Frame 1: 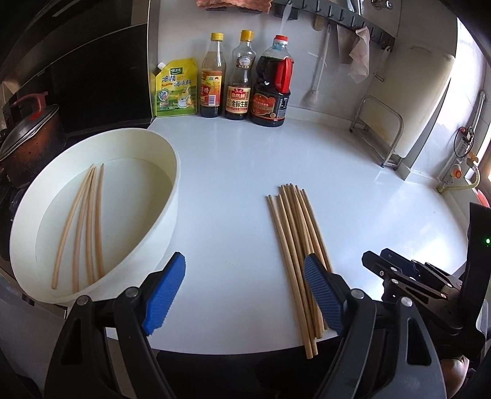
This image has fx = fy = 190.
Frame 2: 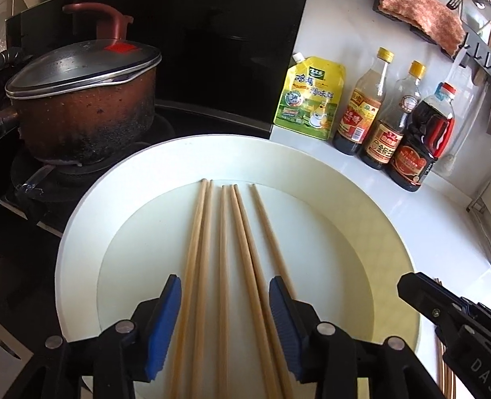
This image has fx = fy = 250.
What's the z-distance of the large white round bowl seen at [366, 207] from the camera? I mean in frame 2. Around 0.243 m.
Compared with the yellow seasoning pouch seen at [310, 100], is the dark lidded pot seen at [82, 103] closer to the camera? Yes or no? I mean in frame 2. Yes.
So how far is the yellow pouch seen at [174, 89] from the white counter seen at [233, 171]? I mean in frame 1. Around 0.342 m.
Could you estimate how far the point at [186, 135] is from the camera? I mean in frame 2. Around 0.412 m.
